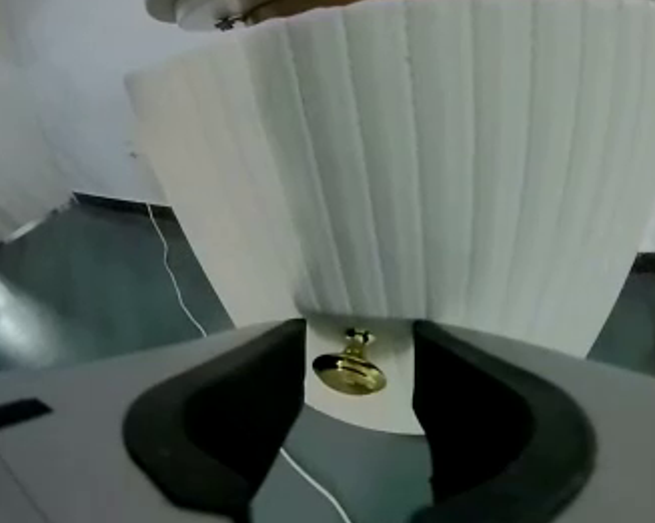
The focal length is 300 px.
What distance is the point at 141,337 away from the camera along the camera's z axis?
3.309 ft

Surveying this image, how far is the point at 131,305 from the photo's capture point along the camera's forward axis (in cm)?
113.4

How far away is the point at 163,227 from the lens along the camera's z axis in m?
1.504

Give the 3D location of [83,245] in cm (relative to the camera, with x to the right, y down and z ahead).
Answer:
(-141.8, -1.9, 156.4)

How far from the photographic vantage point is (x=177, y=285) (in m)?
1.166

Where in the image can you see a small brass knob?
[349,367]

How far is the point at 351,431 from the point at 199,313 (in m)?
0.628

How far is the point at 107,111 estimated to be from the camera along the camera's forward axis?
4.046 feet

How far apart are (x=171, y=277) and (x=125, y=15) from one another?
1.064 m

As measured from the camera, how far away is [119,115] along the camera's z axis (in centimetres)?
120.8

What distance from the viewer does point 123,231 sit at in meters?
1.564

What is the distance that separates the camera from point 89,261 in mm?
1424

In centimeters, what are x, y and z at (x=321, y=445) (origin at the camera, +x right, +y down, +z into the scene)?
(-2.0, 43.5, 70.2)
